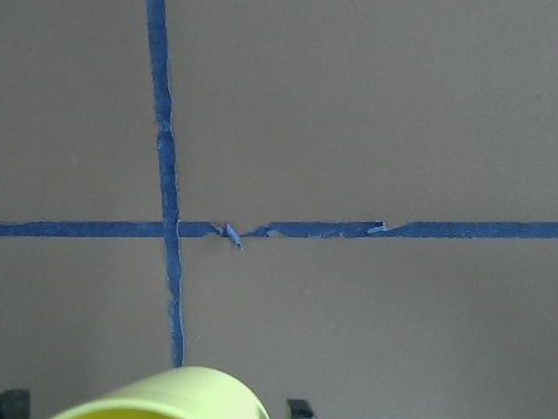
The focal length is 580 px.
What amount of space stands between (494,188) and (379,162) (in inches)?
2.64

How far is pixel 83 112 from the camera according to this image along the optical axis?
0.33 meters

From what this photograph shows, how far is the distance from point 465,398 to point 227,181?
0.21 meters

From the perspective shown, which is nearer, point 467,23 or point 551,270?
point 467,23

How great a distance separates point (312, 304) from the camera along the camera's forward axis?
0.36 meters

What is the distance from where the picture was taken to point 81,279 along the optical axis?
354 millimetres

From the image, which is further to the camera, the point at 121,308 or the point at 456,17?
the point at 121,308

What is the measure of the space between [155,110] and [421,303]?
196mm

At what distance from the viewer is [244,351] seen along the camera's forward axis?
14.58 inches

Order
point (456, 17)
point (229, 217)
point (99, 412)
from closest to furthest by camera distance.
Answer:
1. point (99, 412)
2. point (456, 17)
3. point (229, 217)

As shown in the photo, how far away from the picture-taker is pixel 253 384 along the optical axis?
0.38 m

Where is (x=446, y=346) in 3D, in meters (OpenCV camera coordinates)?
(0.104, 0.086, 0.371)

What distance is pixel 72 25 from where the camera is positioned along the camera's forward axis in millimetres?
312

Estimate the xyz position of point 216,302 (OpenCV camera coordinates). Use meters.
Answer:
(-0.039, 0.058, 0.360)

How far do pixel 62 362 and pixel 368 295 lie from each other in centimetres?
20.3

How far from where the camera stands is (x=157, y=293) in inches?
14.08

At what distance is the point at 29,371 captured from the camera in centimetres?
37.2

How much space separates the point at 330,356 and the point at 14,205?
0.22m

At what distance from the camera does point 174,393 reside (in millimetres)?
192

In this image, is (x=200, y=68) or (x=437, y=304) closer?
(x=200, y=68)

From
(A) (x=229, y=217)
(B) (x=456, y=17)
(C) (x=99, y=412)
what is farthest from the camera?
(A) (x=229, y=217)

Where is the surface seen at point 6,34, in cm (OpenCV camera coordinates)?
(-14.8, -9.6, 31.2)

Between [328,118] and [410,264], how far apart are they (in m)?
0.10
